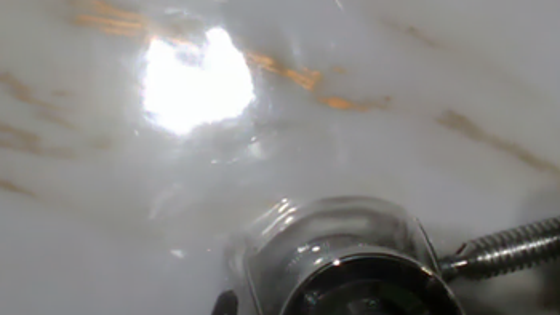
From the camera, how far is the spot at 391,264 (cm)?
19.7 cm
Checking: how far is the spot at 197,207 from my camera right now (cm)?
27.7 cm
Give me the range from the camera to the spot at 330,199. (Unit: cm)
28.0 cm
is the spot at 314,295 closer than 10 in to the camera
yes
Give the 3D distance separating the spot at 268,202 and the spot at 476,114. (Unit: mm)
87 mm
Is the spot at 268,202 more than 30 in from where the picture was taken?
no
